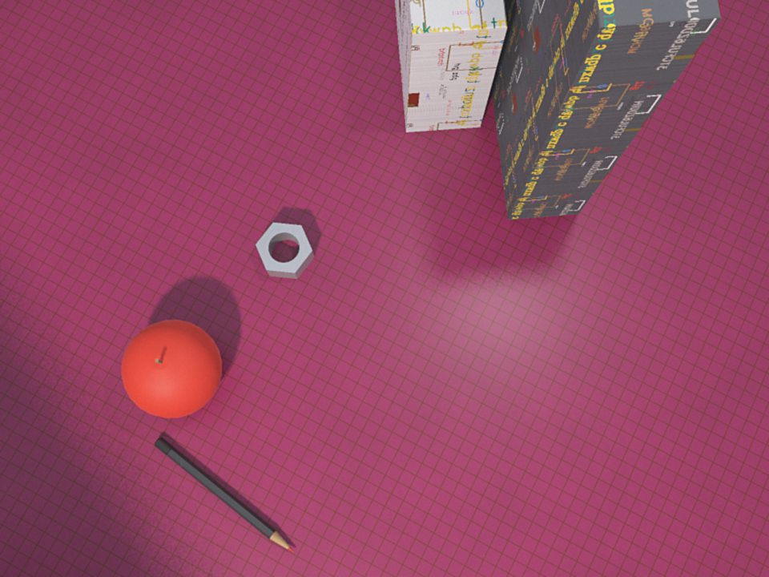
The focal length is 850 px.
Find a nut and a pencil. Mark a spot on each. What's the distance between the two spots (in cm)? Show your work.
Nut: at (278, 236), depth ≈ 66.7 cm
Pencil: at (220, 492), depth ≈ 63.0 cm
Offset across the image ≈ 19.7 cm
Depth offset = 66.7 - 63.0 = 3.7 cm
Distance = √(offset across the image² + depth offset²) = √(19.7² + 3.7²) = 20.0 cm
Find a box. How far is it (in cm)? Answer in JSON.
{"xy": [583, 90], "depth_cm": 45.8}
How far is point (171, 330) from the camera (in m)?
0.605
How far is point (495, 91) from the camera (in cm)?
69.2
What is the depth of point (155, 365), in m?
0.592
